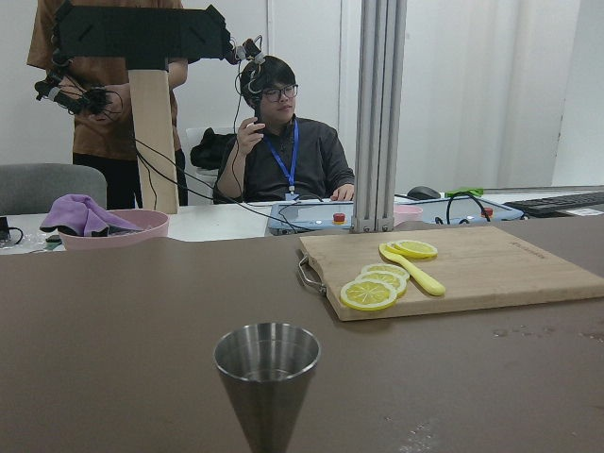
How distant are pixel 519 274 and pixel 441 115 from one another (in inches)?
95.77

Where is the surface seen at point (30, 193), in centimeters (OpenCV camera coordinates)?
(-81.1, -10.5, 130.7)

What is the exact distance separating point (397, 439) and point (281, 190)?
1.43 meters

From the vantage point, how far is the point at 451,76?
269.3 cm

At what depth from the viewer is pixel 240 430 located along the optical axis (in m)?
0.31

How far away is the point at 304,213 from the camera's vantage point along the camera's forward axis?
1.16 meters

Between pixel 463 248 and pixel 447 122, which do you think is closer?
pixel 463 248

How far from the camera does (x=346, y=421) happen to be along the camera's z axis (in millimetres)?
315

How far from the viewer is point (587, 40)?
6.882ft

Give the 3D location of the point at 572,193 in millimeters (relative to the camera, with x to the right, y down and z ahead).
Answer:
(914, -119, 1483)

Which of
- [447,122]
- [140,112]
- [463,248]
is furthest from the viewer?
[447,122]

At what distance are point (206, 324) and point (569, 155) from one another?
236.8 centimetres

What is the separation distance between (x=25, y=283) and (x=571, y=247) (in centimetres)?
77.0

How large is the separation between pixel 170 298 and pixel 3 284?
22.3cm

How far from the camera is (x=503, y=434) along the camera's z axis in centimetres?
30.2

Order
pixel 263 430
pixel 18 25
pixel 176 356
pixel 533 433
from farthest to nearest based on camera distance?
pixel 18 25
pixel 176 356
pixel 533 433
pixel 263 430

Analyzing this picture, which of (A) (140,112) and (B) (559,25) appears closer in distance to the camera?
(A) (140,112)

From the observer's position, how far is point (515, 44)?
2394mm

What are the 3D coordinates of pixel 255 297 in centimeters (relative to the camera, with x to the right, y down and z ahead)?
(-5.5, 8.0, 50.8)

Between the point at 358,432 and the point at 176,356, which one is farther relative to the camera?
the point at 176,356

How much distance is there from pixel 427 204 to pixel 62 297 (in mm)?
976

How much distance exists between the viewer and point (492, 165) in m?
2.58

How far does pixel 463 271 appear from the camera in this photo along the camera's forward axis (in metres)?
0.54
